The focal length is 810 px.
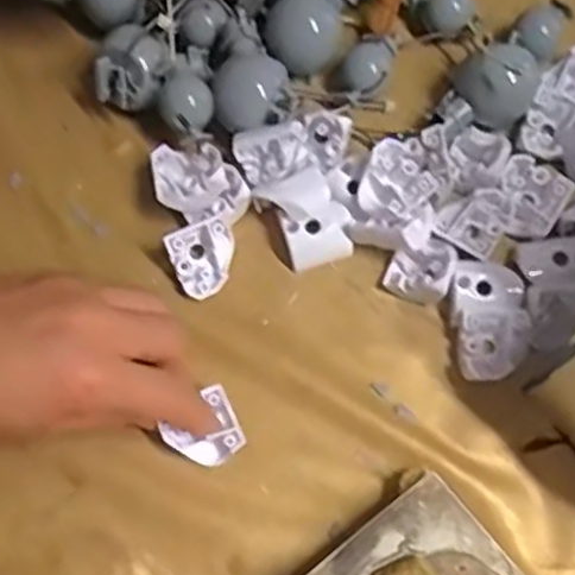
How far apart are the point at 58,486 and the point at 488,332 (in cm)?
20.7

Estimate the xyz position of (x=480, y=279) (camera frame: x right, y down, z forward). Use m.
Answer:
(0.087, -0.002, 0.371)

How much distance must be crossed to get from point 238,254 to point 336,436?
9.7cm

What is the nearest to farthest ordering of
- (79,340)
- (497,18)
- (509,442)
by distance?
(79,340), (509,442), (497,18)

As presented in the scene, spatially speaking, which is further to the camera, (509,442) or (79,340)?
(509,442)

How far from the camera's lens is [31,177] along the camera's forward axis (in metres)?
0.41

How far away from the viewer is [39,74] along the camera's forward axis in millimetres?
427

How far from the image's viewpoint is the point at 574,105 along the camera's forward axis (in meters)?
0.41

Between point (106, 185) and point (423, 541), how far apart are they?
233 millimetres

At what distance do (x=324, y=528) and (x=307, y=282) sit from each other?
0.11 m

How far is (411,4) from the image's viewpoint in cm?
42.6

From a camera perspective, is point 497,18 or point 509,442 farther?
point 497,18

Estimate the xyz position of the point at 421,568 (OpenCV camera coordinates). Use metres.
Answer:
(0.053, 0.112, 0.309)

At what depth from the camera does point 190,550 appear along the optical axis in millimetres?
342

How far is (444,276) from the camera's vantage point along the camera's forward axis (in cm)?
36.2

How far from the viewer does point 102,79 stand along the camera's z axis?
1.299 feet

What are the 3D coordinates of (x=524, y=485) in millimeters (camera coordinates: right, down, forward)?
(104, 87, 346)

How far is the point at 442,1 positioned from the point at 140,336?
0.760 feet

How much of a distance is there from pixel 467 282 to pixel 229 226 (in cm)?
11.3

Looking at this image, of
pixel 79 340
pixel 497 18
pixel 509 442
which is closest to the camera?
pixel 79 340

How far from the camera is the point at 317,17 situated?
1.330ft

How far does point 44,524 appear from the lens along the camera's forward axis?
34.8 centimetres
